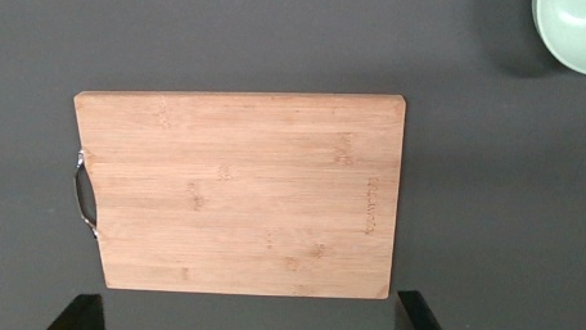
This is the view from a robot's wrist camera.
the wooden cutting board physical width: 32.5cm
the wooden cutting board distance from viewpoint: 52.6cm
